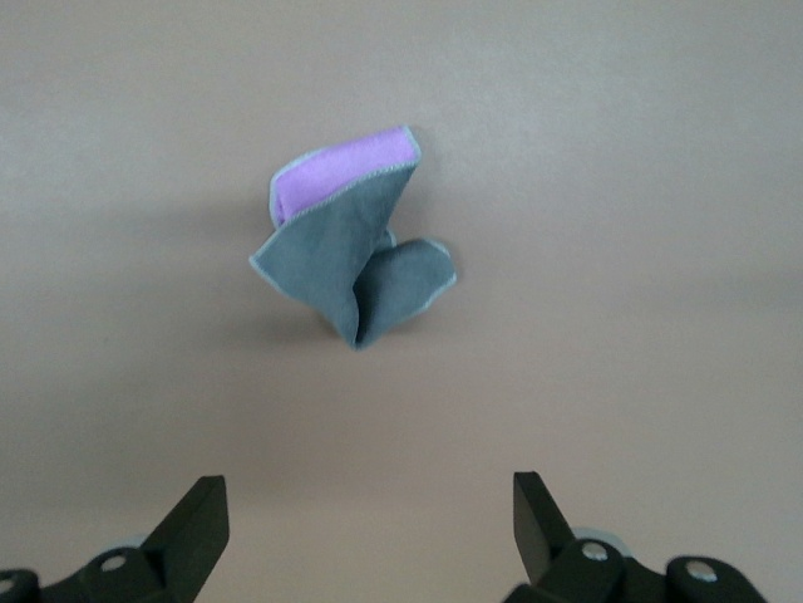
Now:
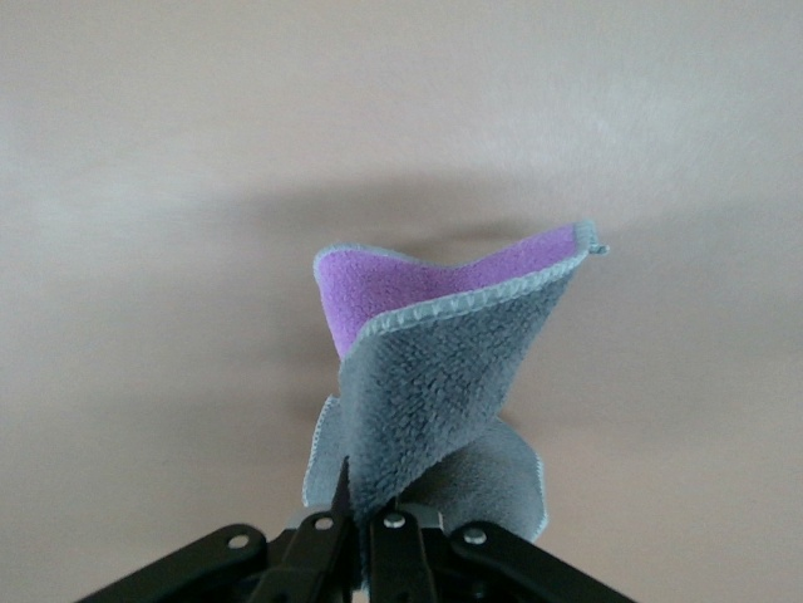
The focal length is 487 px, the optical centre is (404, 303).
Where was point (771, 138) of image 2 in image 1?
[558, 72]
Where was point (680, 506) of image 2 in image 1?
[515, 349]
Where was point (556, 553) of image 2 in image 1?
[429, 395]
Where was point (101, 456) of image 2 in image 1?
[41, 340]
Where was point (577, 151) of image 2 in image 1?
[431, 76]
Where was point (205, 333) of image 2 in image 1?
[140, 223]
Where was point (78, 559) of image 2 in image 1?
[18, 441]
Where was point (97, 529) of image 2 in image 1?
[37, 410]
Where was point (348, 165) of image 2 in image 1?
[260, 81]
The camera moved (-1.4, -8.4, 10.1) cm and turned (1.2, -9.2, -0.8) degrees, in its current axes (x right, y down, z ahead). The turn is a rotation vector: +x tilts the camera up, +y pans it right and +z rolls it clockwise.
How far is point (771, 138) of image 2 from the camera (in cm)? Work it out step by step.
Same point in image 1: (558, 72)
Lens distortion: small
Corrected for the turn = (558, 72) rotated by (-1.2, 9.2, 0.8) degrees = (651, 72)
Shift in x = 651 - 771 = -120 px
Pixels from centre = 651 - 404 = 247 px
Depth = (focal length * move right - pixels from centre * move ahead) / shift = (487 * (-1.4) - 247 * 10.1) / (-120) = (-681.8 - 2494.7) / (-120) = -3176.5 / (-120) = 26.5 cm
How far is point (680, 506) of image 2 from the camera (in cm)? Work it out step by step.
Same point in image 1: (515, 349)
Lens distortion: small
Corrected for the turn = (515, 349) rotated by (-1.2, 9.2, 0.8) degrees = (601, 364)
Shift in y = 364 - 506 = -142 px
Pixels from centre = 364 - 303 = 61 px
Depth = (focal length * move down - pixels from centre * move ahead) / shift = (487 * (-8.4) - 61 * 10.1) / (-142) = (-4090.8 - 616.1) / (-142) = -4706.9 / (-142) = 33.1 cm
